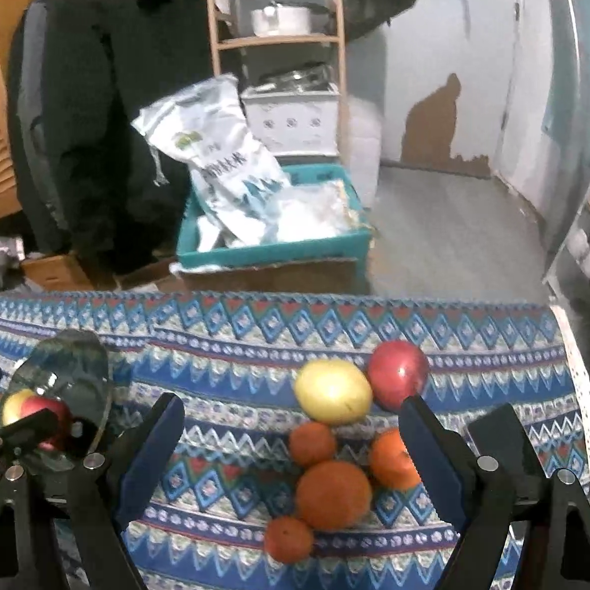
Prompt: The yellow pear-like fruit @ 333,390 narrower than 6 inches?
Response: yep

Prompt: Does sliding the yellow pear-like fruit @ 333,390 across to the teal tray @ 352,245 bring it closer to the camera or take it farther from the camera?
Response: farther

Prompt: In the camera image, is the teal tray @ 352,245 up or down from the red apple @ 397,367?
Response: up

